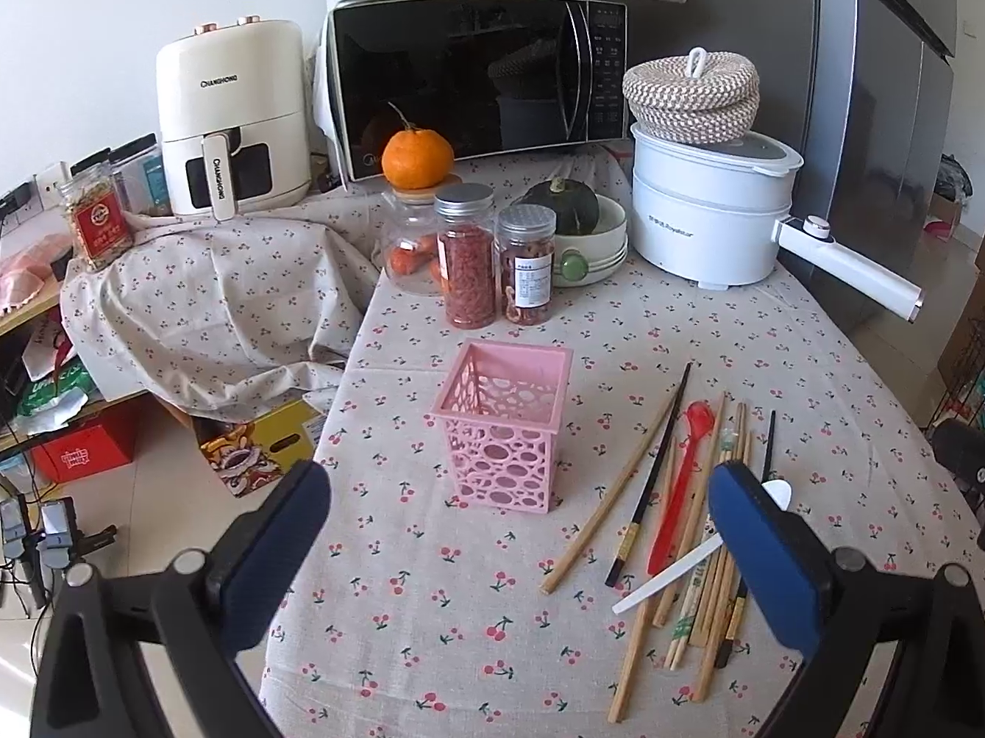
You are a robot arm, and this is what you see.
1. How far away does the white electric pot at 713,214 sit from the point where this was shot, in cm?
48 cm
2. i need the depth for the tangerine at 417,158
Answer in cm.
46 cm
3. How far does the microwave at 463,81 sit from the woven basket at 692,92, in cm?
31 cm
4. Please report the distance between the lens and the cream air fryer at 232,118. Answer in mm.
464 mm
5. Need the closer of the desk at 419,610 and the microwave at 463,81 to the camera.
The desk
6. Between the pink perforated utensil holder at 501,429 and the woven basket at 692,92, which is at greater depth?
The woven basket
